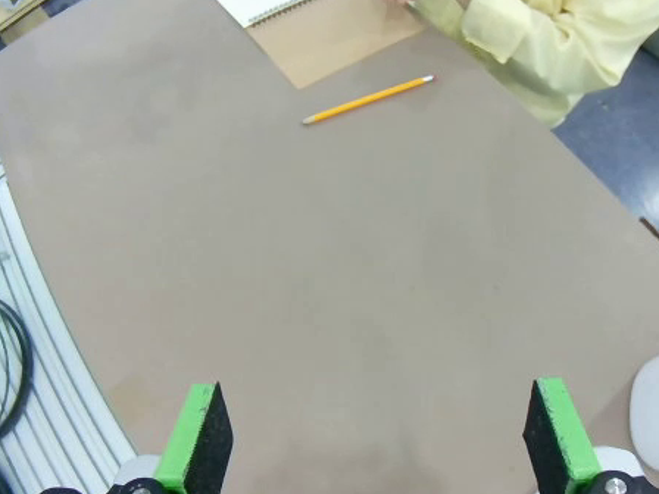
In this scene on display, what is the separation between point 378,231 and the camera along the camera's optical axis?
56.5 centimetres

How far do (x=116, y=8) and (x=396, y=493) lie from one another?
0.755 meters

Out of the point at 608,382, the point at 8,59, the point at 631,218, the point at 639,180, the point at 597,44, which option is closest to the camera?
the point at 608,382

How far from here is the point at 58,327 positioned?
0.665m

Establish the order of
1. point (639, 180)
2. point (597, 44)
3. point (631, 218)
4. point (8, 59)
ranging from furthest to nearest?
1. point (639, 180)
2. point (8, 59)
3. point (597, 44)
4. point (631, 218)

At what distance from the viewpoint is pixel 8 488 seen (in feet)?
1.881

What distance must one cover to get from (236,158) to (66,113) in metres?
0.255

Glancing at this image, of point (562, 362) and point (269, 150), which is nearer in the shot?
point (562, 362)

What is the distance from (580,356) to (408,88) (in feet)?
1.250

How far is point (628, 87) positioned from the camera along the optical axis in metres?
1.833

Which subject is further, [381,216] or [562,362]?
[381,216]

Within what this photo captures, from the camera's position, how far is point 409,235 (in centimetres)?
56.4

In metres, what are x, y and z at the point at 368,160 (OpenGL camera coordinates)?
(0.044, 0.098, -0.602)

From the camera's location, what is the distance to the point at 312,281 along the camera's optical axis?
21.38 inches

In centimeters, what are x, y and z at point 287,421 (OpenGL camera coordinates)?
(-4.2, -16.4, -48.6)

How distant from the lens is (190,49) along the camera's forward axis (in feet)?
2.220

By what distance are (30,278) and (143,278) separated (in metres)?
0.283

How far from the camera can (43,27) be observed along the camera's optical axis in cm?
71.1

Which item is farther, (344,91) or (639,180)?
(639,180)

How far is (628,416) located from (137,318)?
0.523 meters

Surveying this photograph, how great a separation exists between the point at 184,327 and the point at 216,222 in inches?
4.69

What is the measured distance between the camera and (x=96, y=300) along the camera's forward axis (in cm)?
53.5

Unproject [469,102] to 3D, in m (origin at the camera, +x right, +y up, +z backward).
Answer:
(0.174, 0.183, -0.638)
